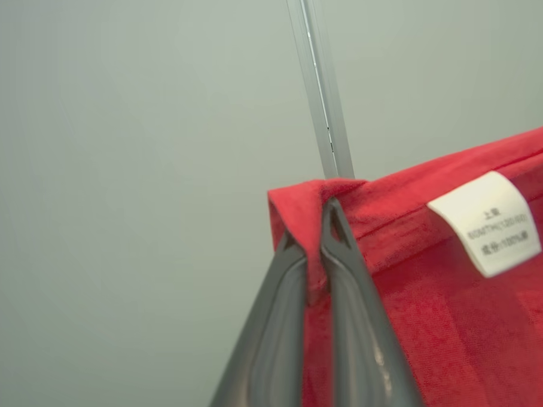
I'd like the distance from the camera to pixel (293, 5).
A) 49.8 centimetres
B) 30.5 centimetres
A) 49.8 centimetres
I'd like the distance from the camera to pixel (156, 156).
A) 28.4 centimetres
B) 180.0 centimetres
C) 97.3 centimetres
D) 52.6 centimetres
D) 52.6 centimetres
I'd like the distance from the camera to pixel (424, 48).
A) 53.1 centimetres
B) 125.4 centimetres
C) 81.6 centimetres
A) 53.1 centimetres
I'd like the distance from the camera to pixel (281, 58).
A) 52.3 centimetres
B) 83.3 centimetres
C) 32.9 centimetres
A) 52.3 centimetres
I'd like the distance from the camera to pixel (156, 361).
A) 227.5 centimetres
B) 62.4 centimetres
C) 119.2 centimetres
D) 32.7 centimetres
B) 62.4 centimetres
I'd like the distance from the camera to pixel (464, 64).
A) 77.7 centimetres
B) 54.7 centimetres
B) 54.7 centimetres
